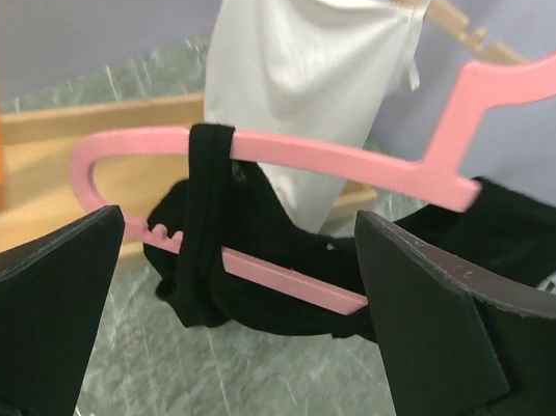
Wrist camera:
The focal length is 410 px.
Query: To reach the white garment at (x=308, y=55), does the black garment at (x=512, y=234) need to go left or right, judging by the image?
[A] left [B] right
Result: A
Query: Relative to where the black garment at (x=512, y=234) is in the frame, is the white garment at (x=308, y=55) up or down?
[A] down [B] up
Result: B
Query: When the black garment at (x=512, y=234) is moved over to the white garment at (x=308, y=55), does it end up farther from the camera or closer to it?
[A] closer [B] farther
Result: B
